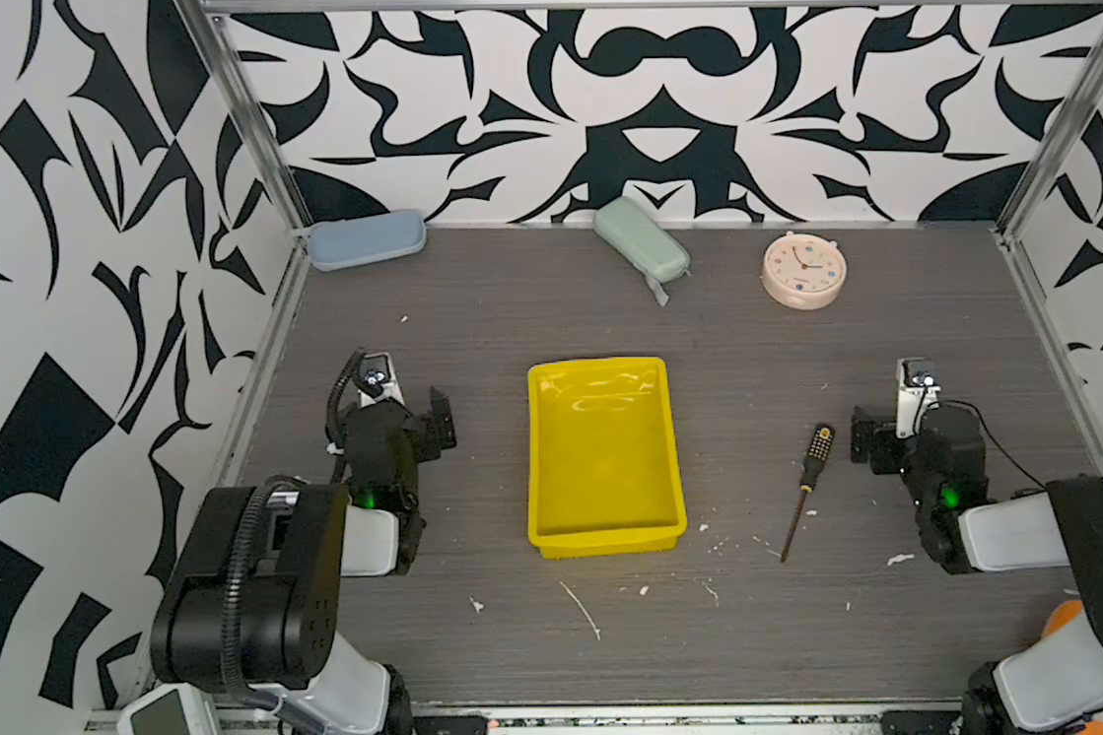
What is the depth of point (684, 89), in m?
1.09
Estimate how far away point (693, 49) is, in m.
1.04
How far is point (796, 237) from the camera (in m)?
1.18
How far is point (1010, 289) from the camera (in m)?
1.19
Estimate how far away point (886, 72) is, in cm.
107.0
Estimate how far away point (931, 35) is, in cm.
102.4
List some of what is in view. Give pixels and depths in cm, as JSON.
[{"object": "green glasses case", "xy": [660, 261], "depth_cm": 115.4}, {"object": "pink round clock", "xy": [801, 272], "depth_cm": 114.3}]
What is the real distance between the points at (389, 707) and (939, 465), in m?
0.57
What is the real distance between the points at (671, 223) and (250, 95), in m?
0.66
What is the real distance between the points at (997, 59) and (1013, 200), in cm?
27.8
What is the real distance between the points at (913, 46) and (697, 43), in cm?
30.0
